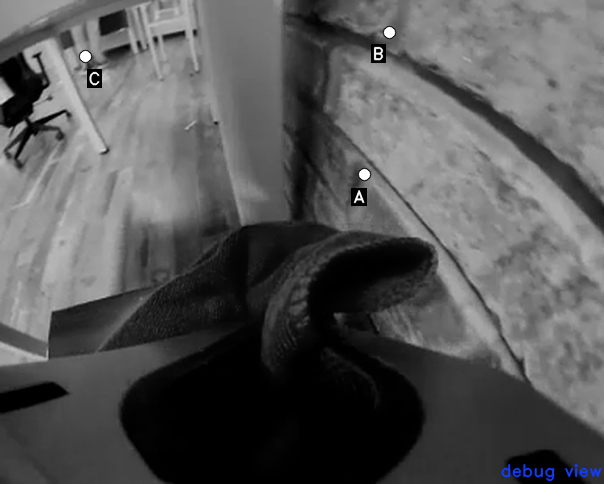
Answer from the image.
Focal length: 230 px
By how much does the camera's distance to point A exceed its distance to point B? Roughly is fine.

Around 6 centimetres, I think.

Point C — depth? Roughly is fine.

Looks like 215 centimetres.

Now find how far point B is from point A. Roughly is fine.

Around 8 centimetres, point to point.

